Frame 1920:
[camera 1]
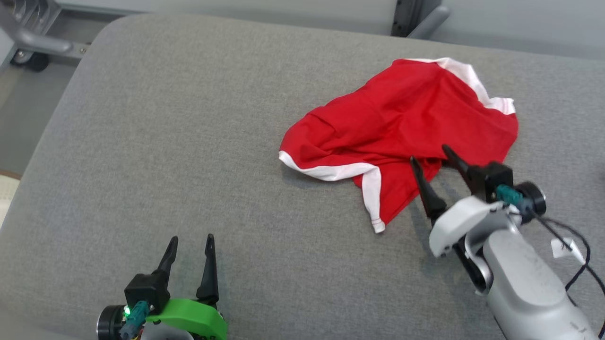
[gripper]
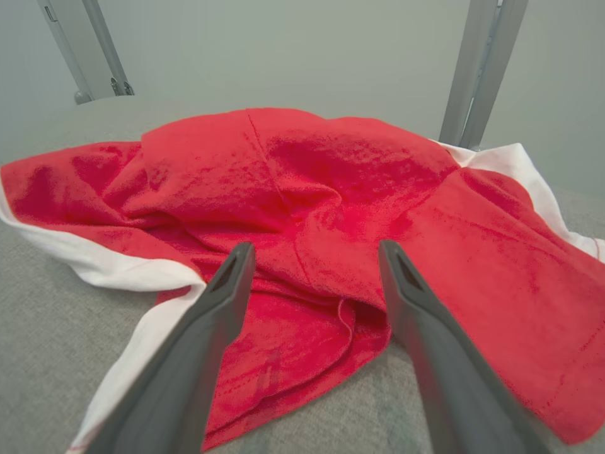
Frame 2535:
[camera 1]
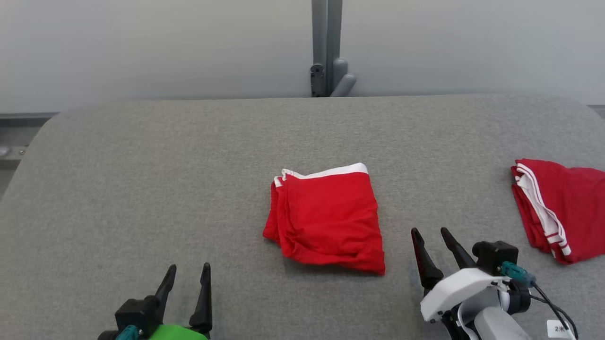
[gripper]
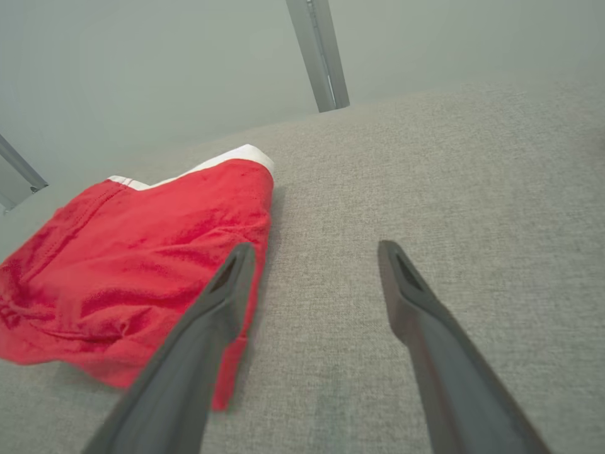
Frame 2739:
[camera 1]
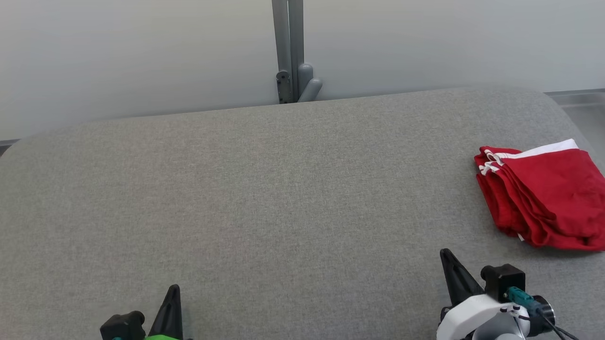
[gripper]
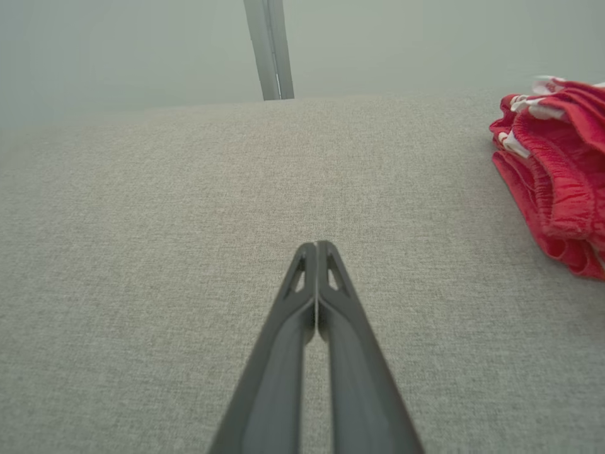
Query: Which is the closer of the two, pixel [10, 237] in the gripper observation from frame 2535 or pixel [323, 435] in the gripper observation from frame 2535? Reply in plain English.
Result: Comparing pixel [10, 237] in the gripper observation from frame 2535 with pixel [323, 435] in the gripper observation from frame 2535, the nearer to the camera is pixel [323, 435] in the gripper observation from frame 2535.
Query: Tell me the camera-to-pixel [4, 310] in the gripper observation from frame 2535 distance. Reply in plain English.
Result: From the lens, pixel [4, 310] in the gripper observation from frame 2535 is about 161 millimetres away.
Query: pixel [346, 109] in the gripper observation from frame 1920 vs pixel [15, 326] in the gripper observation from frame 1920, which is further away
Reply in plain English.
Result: Between pixel [346, 109] in the gripper observation from frame 1920 and pixel [15, 326] in the gripper observation from frame 1920, the object deeper in the scene is pixel [346, 109] in the gripper observation from frame 1920.
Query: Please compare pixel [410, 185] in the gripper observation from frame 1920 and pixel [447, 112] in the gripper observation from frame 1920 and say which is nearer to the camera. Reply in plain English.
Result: Of pixel [410, 185] in the gripper observation from frame 1920 and pixel [447, 112] in the gripper observation from frame 1920, the one in front from the camera's view is pixel [410, 185] in the gripper observation from frame 1920.
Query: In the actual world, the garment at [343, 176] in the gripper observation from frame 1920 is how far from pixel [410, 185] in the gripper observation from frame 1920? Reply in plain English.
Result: As the crow flies, the garment at [343, 176] in the gripper observation from frame 1920 to pixel [410, 185] in the gripper observation from frame 1920 is 41 millimetres.
